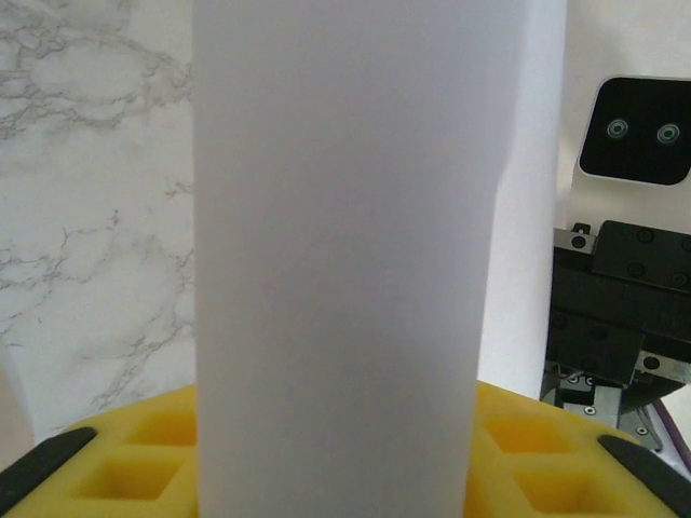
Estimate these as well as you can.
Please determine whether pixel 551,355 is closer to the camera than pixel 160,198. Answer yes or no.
yes
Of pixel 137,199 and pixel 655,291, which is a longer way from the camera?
pixel 137,199
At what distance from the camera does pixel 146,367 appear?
38.9 cm
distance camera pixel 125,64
44.7 cm
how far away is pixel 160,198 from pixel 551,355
40.1 cm
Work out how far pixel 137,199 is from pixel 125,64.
15.2 cm
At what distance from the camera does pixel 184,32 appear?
53.5 cm
